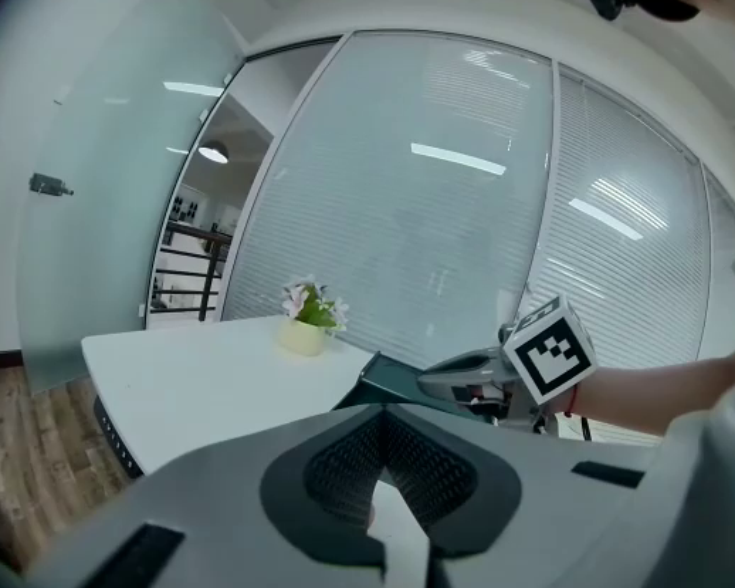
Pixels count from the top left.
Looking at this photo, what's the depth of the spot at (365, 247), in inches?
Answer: 29.1 inches
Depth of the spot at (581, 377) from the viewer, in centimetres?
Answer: 12.5 centimetres
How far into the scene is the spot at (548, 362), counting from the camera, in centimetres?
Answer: 14.2 centimetres
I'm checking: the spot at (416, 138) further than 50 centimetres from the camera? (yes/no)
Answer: Yes
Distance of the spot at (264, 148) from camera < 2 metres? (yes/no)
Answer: No
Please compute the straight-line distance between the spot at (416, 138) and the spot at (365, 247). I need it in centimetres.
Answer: 47.0 centimetres
